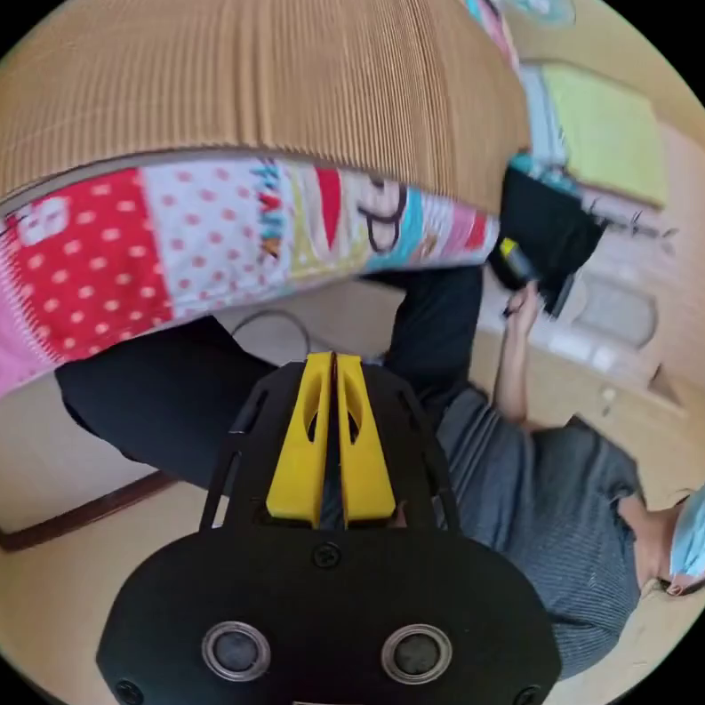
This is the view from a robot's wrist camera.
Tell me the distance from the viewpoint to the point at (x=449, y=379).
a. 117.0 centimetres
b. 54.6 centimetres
b. 54.6 centimetres

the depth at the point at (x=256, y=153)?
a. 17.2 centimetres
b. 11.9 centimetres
a. 17.2 centimetres

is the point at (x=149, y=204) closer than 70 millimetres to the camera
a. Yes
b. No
b. No

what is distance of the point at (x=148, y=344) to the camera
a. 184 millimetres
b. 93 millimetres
a. 184 millimetres

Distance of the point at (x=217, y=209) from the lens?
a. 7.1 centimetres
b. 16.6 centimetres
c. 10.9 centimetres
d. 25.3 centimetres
b. 16.6 centimetres

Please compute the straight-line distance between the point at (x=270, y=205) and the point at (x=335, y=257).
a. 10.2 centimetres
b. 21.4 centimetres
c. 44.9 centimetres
a. 10.2 centimetres

